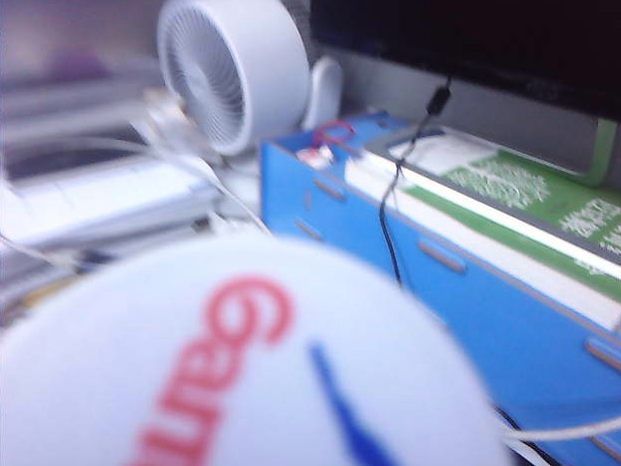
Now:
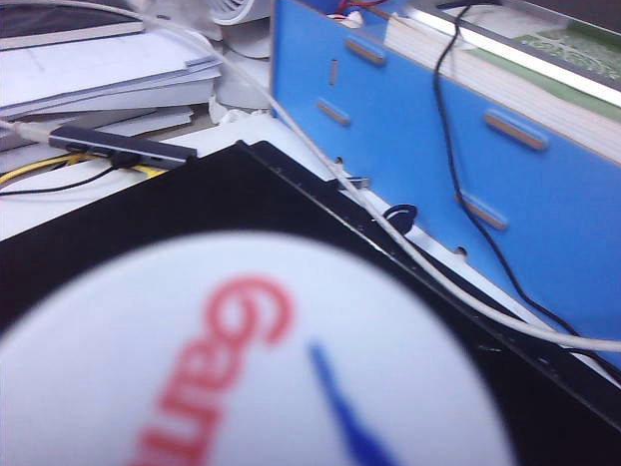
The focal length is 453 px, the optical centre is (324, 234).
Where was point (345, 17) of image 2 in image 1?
[318, 152]
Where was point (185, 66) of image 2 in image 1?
[188, 189]
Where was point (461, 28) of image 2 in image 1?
[403, 168]
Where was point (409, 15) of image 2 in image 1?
[364, 157]
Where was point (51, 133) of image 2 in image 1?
[75, 259]
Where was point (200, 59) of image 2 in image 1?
[201, 182]
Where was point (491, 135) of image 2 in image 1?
[426, 257]
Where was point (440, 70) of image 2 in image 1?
[386, 204]
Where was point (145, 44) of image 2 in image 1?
[154, 173]
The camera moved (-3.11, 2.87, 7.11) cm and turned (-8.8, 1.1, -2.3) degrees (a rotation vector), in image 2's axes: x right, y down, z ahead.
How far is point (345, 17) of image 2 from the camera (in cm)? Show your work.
Same point in image 1: (318, 152)
Lens distortion: small
With the camera's turn undone = (318, 152) rotated by (8.8, -1.1, 2.3) degrees = (314, 77)
Shift in y = 77 - 17 = 60 px
Pixels from centre = 77 - 234 = -157 px
Depth = (focal length · move down - pixels from centre · move ahead) / shift = (453 · 2.87 - (-157) · 7.11) / 60 = (1300.11 - (-1116.27)) / 60 = 2416.38 / 60 = 40.3 cm
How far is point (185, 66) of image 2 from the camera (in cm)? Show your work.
Same point in image 1: (188, 189)
Lens distortion: small
With the camera's turn undone = (188, 189) rotated by (8.8, -1.1, 2.3) degrees = (178, 111)
Shift in y = 111 - 66 = 45 px
Pixels from centre = 111 - 234 = -123 px
Depth = (focal length · move down - pixels from centre · move ahead) / shift = (453 · 2.87 - (-123) · 7.11) / 45 = (1300.11 - (-874.53)) / 45 = 2174.64 / 45 = 48.3 cm
